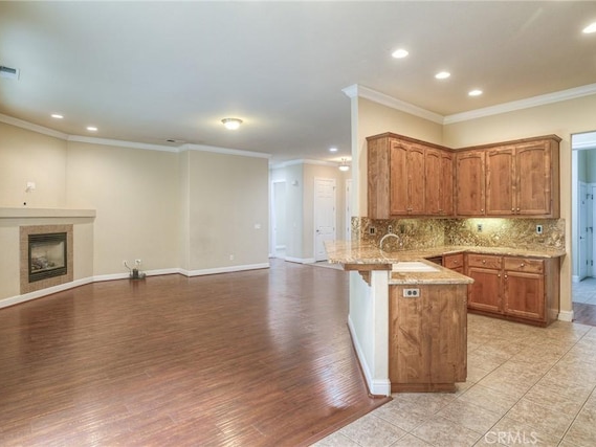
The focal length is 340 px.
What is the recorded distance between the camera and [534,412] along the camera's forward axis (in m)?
2.41

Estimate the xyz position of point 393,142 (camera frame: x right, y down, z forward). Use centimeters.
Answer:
(116, -99, 415)

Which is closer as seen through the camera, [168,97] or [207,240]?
[168,97]

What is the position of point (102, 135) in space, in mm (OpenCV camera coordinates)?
(-3920, -1763, 6838)

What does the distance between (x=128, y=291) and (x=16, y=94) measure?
347 centimetres

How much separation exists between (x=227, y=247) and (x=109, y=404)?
227 inches

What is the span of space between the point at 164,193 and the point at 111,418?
6.17 metres

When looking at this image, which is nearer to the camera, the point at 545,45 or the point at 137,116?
the point at 545,45

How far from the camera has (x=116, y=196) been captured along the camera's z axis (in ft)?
24.1

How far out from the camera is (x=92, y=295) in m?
5.96

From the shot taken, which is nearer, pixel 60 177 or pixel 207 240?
pixel 60 177

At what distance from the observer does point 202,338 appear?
12.9ft

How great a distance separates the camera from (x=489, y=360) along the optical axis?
3.26 metres

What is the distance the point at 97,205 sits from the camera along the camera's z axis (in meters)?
7.12

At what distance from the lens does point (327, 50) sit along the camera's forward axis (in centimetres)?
327

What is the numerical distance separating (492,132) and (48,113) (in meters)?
6.79

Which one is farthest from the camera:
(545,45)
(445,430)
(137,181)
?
(137,181)

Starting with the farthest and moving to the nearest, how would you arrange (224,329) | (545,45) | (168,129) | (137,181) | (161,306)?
(137,181)
(168,129)
(161,306)
(224,329)
(545,45)

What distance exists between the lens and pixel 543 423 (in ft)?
7.52

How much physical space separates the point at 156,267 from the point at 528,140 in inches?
294

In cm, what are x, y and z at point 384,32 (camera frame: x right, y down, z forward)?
(75, -165, 295)

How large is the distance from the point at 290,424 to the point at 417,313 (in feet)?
4.14

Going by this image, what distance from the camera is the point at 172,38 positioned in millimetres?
3057
